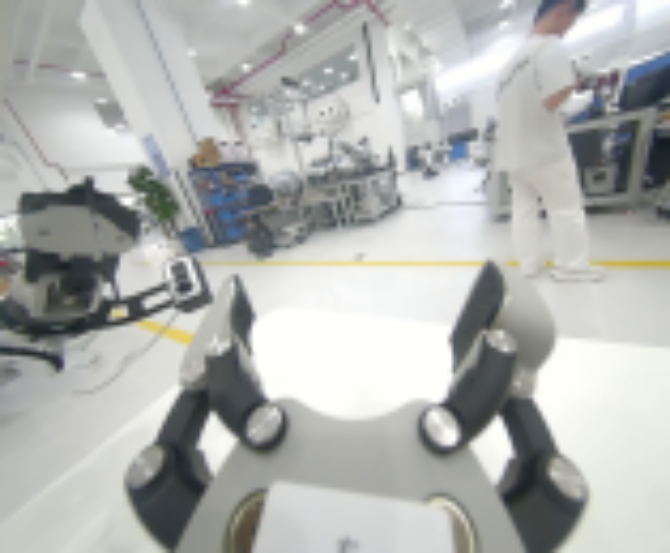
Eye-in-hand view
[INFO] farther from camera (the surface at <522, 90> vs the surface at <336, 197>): The surface at <336, 197>.
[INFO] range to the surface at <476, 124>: 5.59 meters.
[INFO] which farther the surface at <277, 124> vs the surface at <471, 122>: The surface at <471, 122>.
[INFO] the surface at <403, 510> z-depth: 0.04 meters.
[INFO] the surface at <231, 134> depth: 6.21 meters.
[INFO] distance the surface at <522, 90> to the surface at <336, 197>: 2.98 meters.
